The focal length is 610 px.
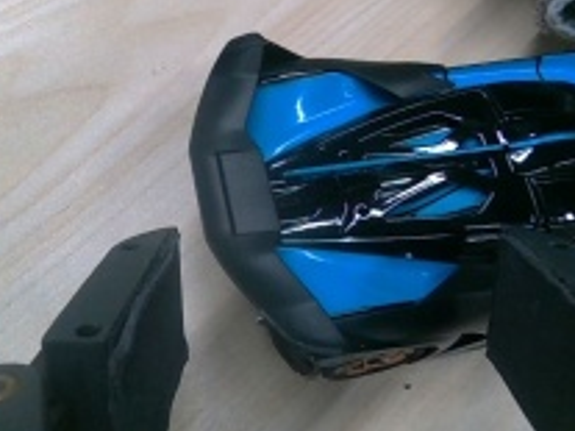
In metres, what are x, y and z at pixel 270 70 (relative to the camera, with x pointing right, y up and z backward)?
(-0.004, 0.030, -0.126)

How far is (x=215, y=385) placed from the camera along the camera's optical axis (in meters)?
0.12

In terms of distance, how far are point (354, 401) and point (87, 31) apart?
0.12 metres

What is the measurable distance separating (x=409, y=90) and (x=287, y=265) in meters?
0.05

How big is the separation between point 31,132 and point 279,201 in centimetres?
6.9

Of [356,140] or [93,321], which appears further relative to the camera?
[356,140]

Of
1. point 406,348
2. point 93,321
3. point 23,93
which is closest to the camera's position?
point 93,321

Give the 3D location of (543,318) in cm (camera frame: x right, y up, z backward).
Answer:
(3.4, -1.4, -8.0)

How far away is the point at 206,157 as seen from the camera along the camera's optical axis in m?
0.11

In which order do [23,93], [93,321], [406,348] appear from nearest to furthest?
[93,321] < [406,348] < [23,93]

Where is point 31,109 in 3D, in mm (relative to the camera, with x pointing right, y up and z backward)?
(-62, 26, -146)

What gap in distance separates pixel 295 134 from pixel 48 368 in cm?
7.0

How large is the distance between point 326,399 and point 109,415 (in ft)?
0.22

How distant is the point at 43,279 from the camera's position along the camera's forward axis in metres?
0.13

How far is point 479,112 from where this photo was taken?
0.424 ft

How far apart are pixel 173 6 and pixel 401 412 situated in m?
0.12

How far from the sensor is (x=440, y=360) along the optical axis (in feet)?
0.45

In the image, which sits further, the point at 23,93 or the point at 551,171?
the point at 23,93

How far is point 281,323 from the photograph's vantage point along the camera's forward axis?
0.10 metres

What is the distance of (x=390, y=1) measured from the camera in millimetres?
187

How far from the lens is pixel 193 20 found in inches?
6.64

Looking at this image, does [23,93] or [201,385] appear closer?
[201,385]

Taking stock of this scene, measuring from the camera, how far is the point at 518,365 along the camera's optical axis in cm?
8.6
